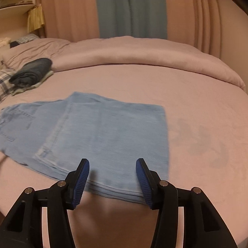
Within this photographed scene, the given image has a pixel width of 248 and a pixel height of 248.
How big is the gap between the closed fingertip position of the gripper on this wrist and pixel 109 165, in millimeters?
28

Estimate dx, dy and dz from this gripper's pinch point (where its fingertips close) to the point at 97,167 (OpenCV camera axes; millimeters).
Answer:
(-25, 16, 21)

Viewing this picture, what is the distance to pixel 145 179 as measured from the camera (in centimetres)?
8.2

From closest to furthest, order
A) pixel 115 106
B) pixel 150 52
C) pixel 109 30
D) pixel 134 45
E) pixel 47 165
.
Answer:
1. pixel 47 165
2. pixel 115 106
3. pixel 150 52
4. pixel 134 45
5. pixel 109 30

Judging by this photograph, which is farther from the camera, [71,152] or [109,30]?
[109,30]

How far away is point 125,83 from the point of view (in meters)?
0.35

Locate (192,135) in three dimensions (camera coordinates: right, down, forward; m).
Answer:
(0.125, 0.019, 0.188)

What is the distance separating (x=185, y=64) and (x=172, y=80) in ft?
0.65

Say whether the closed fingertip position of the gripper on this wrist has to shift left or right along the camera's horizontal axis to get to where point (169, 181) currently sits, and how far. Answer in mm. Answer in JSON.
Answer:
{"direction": "right", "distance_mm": 71}

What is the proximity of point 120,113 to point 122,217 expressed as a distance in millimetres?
179

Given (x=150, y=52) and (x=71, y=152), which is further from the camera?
(x=150, y=52)

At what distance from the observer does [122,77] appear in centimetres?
39.2

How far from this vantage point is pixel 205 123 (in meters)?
0.21

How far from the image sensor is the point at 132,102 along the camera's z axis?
0.871ft

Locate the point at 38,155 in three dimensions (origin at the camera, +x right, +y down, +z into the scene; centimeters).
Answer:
(-14.8, 5.3, 16.0)

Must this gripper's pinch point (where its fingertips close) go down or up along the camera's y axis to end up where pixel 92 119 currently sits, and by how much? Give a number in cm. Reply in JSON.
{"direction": "up", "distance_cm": 5.1}

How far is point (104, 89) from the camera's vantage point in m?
0.33

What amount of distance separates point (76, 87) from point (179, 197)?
1.285ft

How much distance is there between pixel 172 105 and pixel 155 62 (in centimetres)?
33.6

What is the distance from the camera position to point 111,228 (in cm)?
9.1

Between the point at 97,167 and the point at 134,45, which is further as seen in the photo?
the point at 134,45

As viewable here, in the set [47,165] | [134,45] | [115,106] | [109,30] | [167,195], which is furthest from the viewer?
[109,30]

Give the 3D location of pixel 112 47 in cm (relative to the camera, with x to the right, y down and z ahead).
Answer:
(-4.8, -39.3, 51.5)

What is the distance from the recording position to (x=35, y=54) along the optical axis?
25.41 inches

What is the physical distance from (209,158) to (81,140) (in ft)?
0.70

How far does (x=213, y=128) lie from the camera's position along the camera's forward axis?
7.73 inches

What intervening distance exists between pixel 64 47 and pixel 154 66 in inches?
36.45
